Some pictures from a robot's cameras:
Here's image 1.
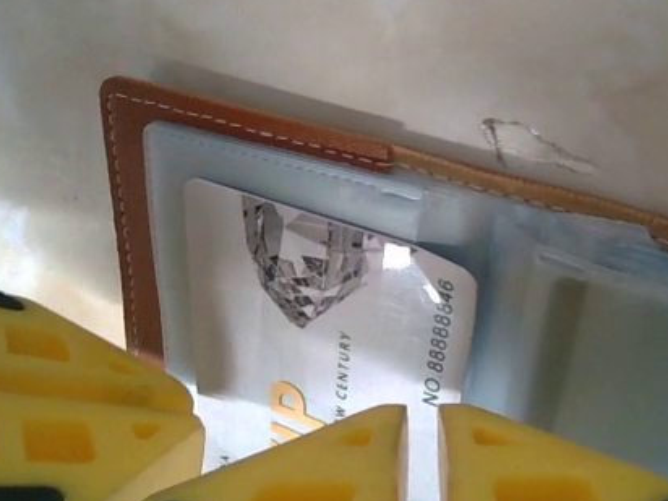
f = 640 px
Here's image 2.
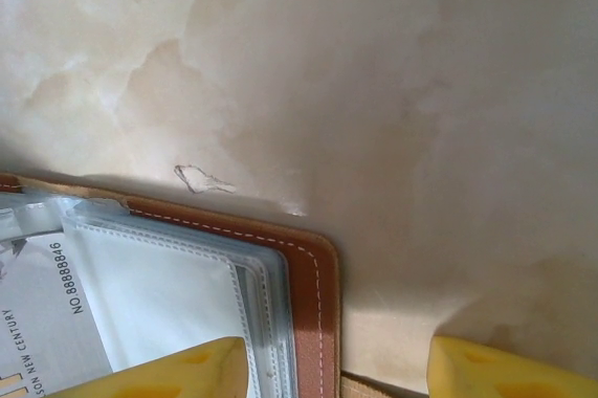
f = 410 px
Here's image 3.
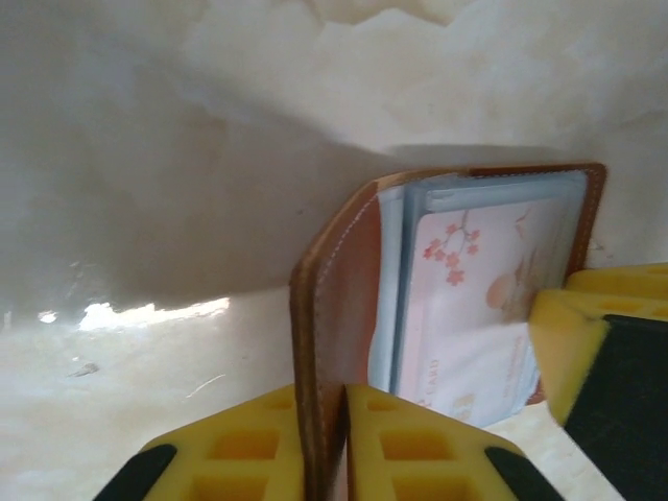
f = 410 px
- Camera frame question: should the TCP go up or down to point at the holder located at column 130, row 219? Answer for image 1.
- Up.
